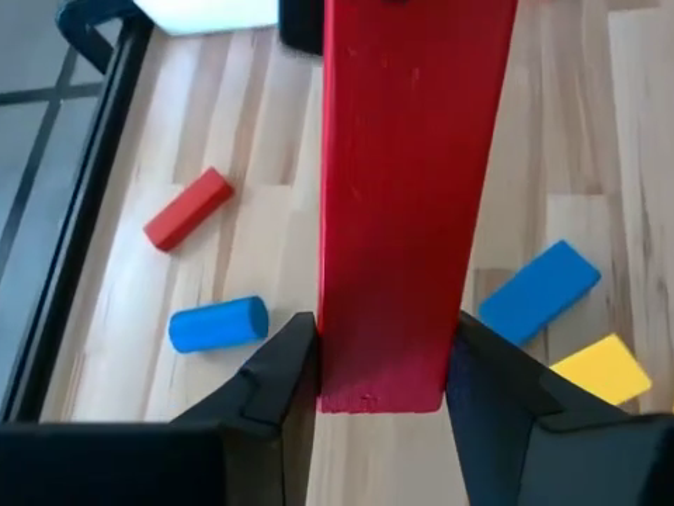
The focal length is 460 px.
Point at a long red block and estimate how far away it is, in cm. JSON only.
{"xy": [414, 58], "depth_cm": 6.9}
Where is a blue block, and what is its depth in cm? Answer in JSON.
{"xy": [558, 276], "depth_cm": 24.5}
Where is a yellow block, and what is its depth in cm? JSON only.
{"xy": [603, 367], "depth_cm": 22.5}
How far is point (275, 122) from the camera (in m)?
0.372
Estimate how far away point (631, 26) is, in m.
0.310
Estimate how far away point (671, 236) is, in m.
0.261
